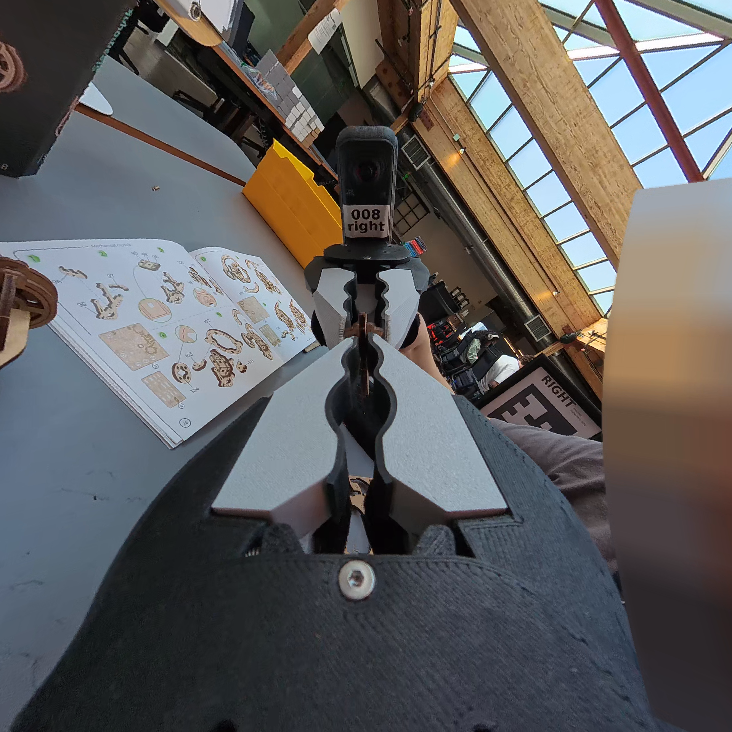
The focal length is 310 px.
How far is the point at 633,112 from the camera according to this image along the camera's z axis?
14.989ft

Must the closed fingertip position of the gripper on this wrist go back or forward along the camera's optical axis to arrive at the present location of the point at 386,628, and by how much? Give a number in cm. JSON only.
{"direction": "back", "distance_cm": 10.8}

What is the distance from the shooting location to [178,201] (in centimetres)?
34.5

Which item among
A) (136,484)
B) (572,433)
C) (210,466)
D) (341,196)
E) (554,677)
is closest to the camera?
(554,677)

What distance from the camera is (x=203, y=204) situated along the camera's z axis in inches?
15.43

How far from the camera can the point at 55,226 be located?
19.9cm

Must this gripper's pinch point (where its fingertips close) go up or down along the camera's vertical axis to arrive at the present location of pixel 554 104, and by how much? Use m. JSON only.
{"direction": "up", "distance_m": 2.949}

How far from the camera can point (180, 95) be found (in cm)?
293.4

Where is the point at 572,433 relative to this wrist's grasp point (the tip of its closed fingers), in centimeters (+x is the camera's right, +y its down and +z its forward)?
(51.0, 18.0, 60.5)

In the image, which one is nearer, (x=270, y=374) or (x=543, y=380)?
(x=270, y=374)

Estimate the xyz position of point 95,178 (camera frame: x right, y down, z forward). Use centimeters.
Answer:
(-22.7, -15.7, 25.8)

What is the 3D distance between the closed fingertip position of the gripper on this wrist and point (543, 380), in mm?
782

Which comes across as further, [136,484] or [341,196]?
[341,196]

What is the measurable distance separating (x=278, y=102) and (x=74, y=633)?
11.352 ft

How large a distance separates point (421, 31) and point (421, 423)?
7331 millimetres

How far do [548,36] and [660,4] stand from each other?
253.5 cm

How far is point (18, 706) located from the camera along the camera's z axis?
9.2 centimetres

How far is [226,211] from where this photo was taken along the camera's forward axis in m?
0.441

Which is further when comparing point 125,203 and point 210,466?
point 125,203

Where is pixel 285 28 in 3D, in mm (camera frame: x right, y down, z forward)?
(-1298, -5432, 4942)

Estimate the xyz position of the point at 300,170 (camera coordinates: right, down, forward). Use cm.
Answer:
(-13.7, -41.3, 64.8)

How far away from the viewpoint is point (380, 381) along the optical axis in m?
0.102

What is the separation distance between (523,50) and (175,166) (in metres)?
4.791

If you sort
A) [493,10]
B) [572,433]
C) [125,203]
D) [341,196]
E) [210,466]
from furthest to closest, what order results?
1. [493,10]
2. [572,433]
3. [125,203]
4. [341,196]
5. [210,466]

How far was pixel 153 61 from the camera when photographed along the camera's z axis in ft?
10.728

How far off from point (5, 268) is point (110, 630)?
0.138m

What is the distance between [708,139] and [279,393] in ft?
26.022
